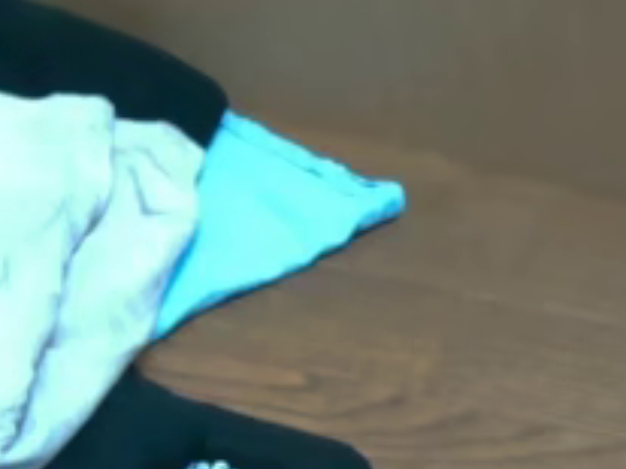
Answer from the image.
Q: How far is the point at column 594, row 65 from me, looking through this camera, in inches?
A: About 22.2 inches.
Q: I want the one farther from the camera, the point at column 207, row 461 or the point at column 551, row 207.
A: The point at column 551, row 207.
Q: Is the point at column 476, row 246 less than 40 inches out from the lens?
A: Yes.
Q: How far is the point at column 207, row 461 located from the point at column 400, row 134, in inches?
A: About 13.0 inches.
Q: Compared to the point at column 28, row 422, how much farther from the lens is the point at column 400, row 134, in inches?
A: About 11.8 inches.
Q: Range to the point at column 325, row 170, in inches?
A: About 22.2 inches.
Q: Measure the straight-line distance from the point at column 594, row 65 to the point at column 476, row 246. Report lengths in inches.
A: About 5.5 inches.
